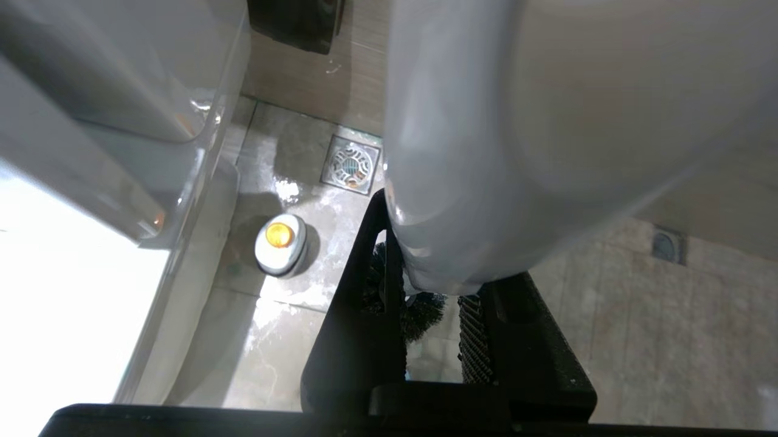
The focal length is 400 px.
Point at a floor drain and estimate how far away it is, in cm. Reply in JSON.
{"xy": [351, 164], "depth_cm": 77.7}
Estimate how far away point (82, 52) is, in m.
0.165
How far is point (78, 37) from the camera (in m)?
0.158
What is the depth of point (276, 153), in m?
0.748
